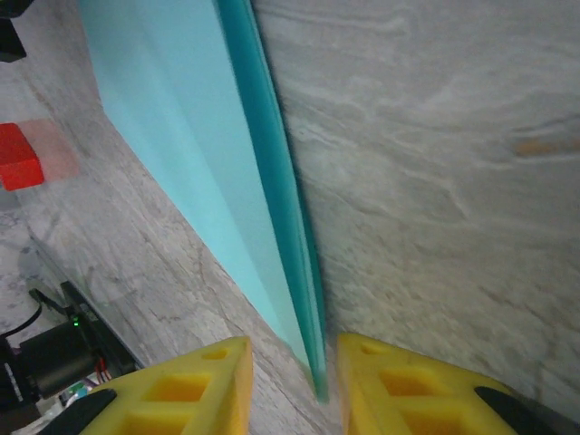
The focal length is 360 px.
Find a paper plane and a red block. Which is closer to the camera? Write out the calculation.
Paper plane: at (181, 118), depth ≈ 11.1 cm
Red block: at (18, 156), depth ≈ 30.7 cm
Depths: 11.1 < 30.7
Closer: paper plane
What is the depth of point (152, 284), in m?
0.20
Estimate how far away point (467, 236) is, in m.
0.06
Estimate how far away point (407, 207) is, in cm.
6.7
